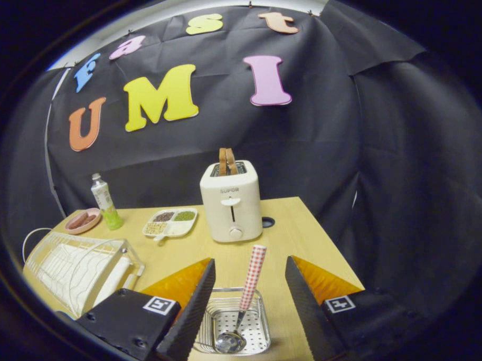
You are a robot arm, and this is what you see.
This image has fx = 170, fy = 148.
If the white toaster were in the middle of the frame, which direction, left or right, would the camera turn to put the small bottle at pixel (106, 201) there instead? left
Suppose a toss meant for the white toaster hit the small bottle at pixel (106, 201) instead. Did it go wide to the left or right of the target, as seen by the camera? left
